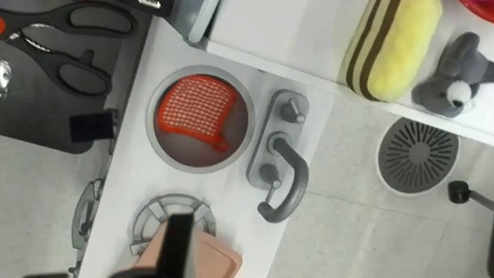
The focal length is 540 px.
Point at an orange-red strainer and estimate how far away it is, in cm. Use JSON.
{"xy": [198, 103], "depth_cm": 82.4}
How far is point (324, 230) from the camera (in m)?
1.426
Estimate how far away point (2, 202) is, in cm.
120.9
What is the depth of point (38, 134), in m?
0.516
